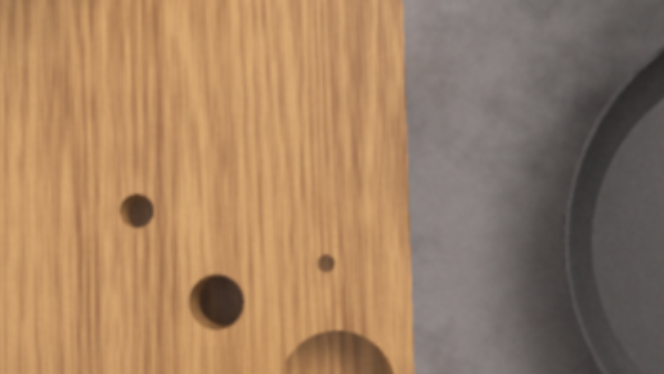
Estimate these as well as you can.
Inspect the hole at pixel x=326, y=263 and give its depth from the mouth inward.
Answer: 0.3cm
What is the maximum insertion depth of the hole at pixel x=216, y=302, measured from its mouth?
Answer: 2.3cm
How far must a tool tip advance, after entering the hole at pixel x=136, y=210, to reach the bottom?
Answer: 1.1cm
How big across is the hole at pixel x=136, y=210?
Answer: 1.0cm
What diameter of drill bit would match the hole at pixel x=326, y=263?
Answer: 0.5cm
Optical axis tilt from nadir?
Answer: 8°
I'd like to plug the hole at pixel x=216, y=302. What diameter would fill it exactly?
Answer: 1.6cm
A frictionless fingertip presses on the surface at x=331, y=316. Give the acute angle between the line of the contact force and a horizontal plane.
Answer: 90°
